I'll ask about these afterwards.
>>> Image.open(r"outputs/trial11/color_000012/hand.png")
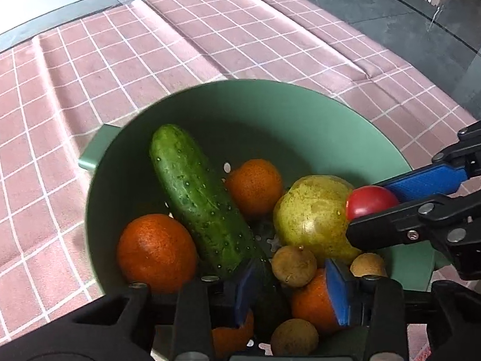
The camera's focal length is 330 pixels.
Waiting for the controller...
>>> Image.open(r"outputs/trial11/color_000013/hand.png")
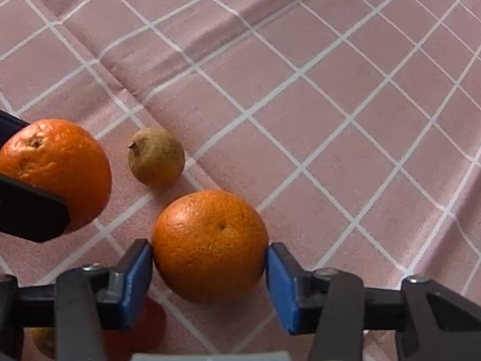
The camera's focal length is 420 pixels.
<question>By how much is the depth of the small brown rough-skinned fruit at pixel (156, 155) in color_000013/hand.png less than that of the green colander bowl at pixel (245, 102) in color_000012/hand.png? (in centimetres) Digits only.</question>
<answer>5.6</answer>
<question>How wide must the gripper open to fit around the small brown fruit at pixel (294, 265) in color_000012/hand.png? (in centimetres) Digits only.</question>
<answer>2.5</answer>
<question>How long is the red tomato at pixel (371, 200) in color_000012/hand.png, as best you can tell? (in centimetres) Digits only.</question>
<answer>2.5</answer>
